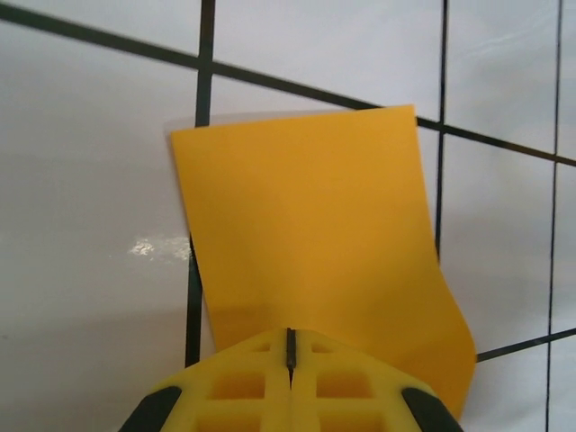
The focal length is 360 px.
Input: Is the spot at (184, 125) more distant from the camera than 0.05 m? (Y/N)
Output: Y.
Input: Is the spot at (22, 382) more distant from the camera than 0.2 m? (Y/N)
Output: N.
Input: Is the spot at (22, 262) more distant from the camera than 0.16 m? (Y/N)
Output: N.
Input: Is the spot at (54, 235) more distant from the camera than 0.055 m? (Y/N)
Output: Y.
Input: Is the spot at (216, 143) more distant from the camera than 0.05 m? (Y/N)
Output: Y.
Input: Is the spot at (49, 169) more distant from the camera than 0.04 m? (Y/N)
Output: Y.
